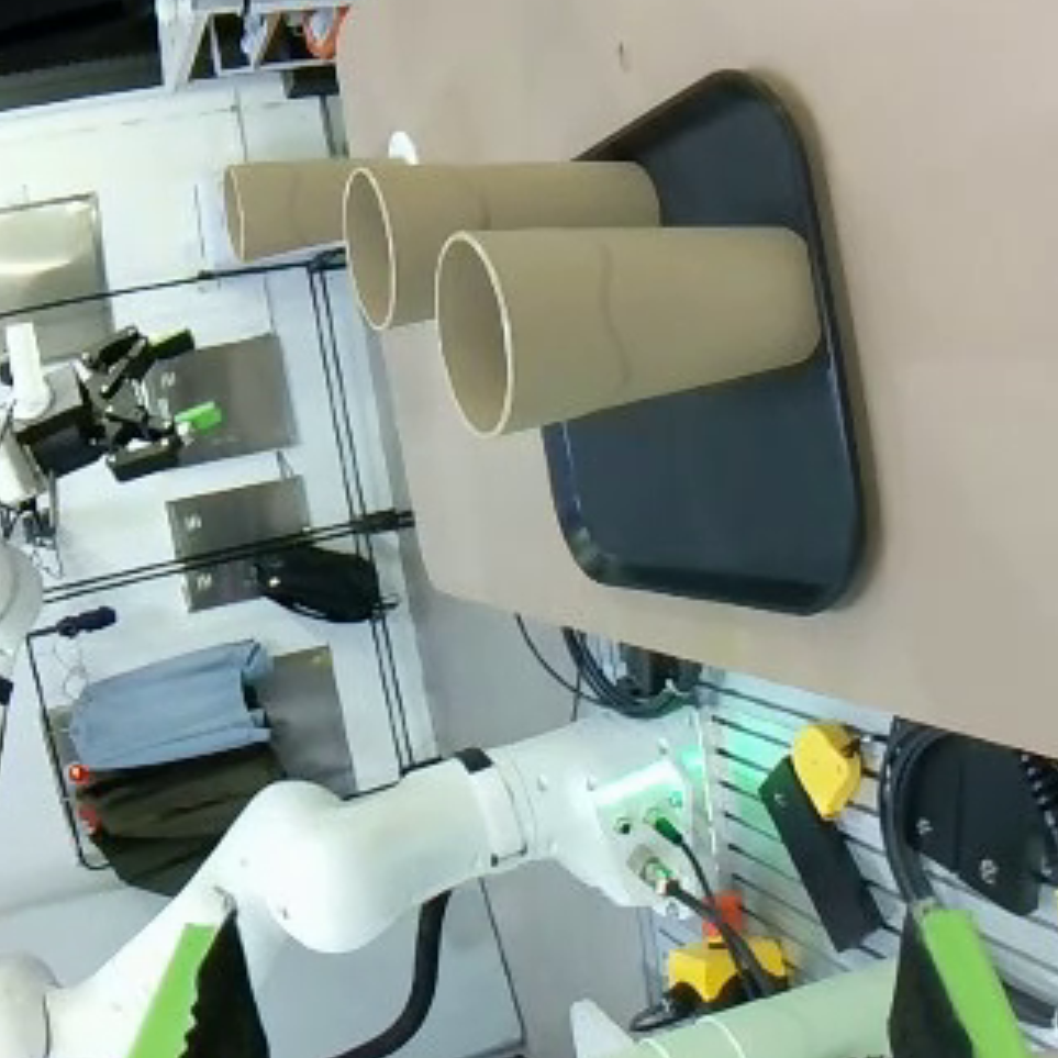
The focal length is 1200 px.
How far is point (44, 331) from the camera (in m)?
3.993
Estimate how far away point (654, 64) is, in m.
0.598
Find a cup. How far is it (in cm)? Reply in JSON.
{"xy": [568, 324], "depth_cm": 45.8}
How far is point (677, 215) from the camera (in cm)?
61.2
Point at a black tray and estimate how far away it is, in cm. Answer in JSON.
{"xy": [716, 496], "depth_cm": 64.7}
